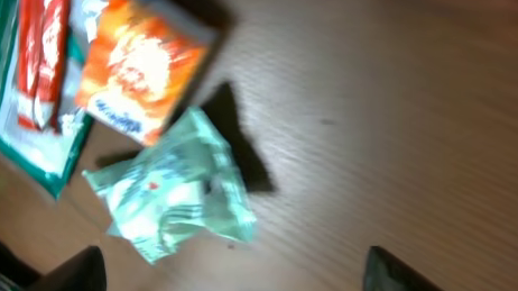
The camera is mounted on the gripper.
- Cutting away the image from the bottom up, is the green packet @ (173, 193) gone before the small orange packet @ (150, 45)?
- Yes
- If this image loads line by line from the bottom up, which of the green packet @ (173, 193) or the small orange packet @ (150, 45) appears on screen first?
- The green packet
